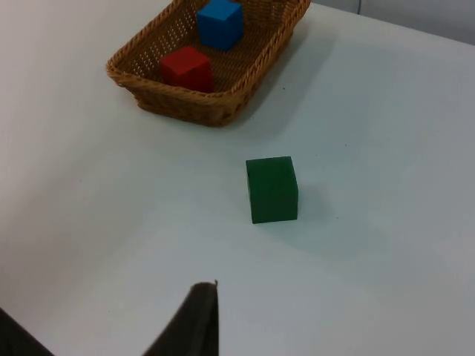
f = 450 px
Input: The green cube — how wide is it in reality? Tell me briefly.
Output: Looks like 1.9 inches.
Input: depth of the green cube
Answer in a sentence.
Output: It's 17.9 inches away.
